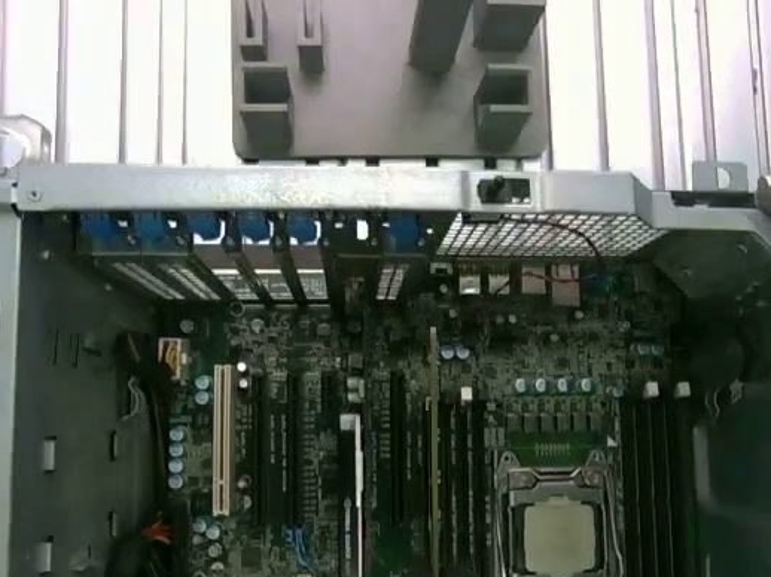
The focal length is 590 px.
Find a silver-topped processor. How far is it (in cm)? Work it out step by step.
Location: (558, 537)
Edge pixels: (524, 538), (596, 538)
Apparent size = 596 - 524 = 72 px
True size ≈ 4.4 cm
Depth = focal length × true size / apparent size = 590 × 4.4 / 72 = 36.1 cm
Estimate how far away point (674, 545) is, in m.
0.362
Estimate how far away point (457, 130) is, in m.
0.392
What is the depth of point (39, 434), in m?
0.219
